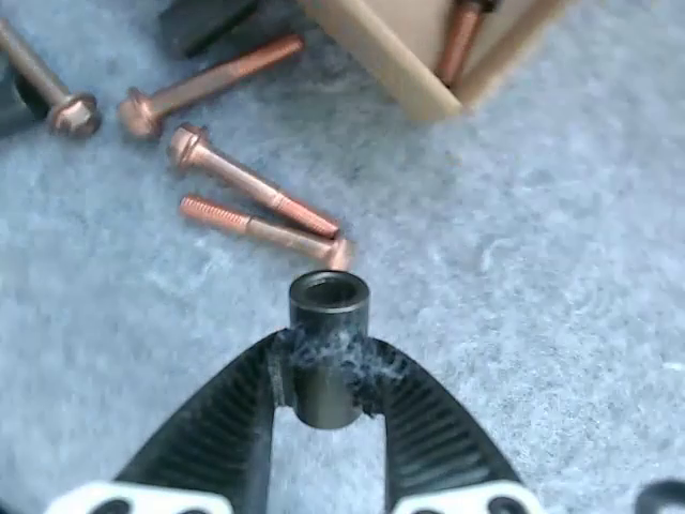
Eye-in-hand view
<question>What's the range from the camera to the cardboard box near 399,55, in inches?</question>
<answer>Approx. 5.8 in</answer>
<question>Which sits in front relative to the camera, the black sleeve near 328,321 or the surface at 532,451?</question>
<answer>The black sleeve near 328,321</answer>
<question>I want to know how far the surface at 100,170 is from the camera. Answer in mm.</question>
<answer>Approx. 198 mm</answer>
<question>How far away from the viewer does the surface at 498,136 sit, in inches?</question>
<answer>Approx. 8.0 in</answer>
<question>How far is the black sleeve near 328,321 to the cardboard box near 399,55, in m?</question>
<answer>Approx. 0.088 m</answer>
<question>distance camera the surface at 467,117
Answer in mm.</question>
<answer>Approx. 200 mm</answer>
